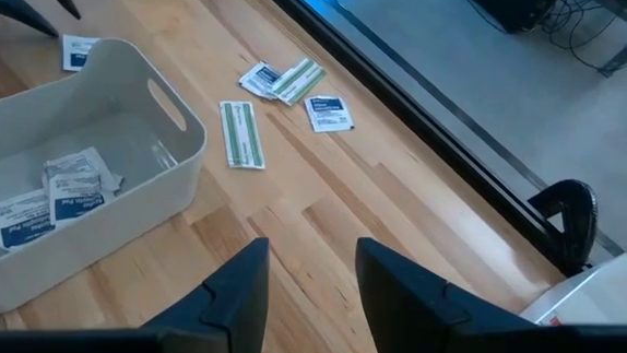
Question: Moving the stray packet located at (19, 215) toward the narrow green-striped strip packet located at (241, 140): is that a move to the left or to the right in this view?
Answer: right

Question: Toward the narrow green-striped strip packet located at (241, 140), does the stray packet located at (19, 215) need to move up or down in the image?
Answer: up

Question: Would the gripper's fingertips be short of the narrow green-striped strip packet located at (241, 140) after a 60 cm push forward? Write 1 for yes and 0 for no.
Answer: 0

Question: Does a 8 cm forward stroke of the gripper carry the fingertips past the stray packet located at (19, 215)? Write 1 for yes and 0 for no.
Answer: 0

